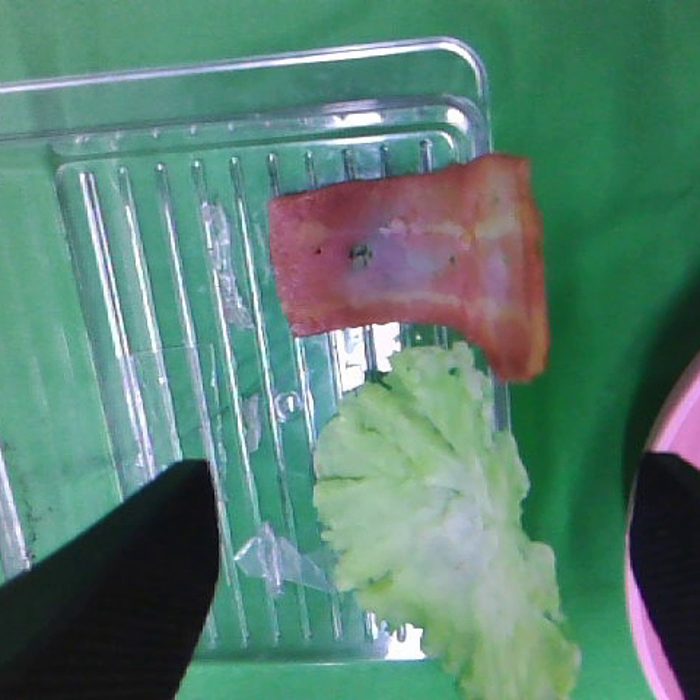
- What advance is still needed to bring the fingertips level with the lettuce seen at (422, 487) (centimeters)? Reply in plain English.
- 8.0 cm from the fingertips.
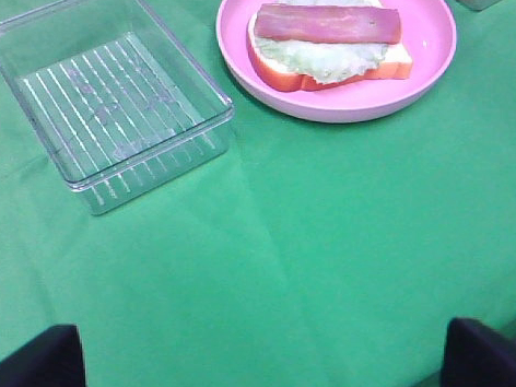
- What advance is still needed to bring the fingertips level with the plate seen at (430, 36) (centimeters)? Reply in plain English.
- 41.6 cm from the fingertips.
